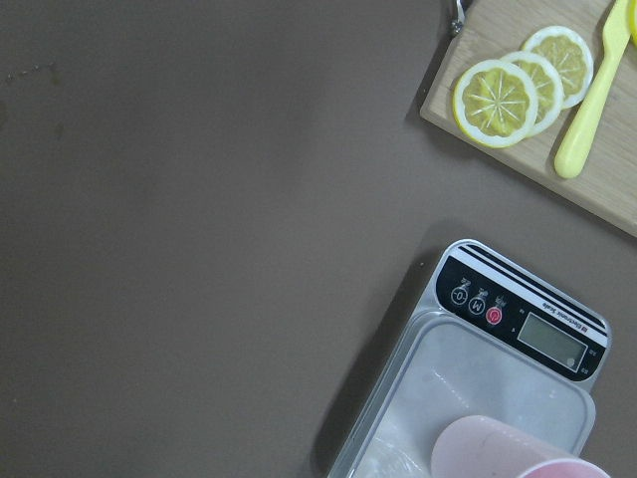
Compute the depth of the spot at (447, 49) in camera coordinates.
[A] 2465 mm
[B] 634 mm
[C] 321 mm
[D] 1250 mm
[C]
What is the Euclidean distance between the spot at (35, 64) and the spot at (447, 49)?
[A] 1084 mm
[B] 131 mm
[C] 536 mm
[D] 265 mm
[D]
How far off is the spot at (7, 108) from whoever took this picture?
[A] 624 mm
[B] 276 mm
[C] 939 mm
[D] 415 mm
[B]
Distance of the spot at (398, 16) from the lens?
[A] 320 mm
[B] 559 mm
[A]
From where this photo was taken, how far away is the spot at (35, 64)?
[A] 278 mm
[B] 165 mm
[A]
